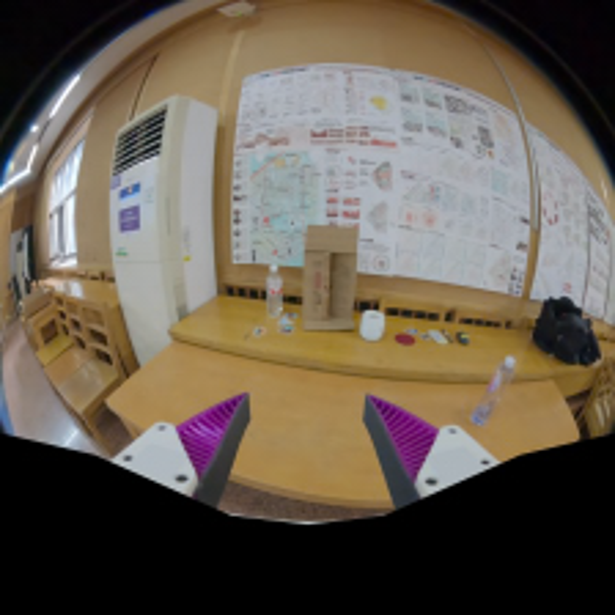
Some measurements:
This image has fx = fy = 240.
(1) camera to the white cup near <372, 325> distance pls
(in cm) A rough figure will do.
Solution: It's 87 centimetres away.
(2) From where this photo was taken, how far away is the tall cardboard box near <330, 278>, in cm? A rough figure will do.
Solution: Approximately 103 centimetres.
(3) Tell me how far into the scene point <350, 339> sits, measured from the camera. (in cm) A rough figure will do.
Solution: That's 91 centimetres.
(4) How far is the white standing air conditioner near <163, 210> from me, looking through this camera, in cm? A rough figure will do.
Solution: Depth: 79 centimetres.
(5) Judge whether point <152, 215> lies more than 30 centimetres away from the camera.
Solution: Yes
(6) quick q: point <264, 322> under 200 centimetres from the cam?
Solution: Yes
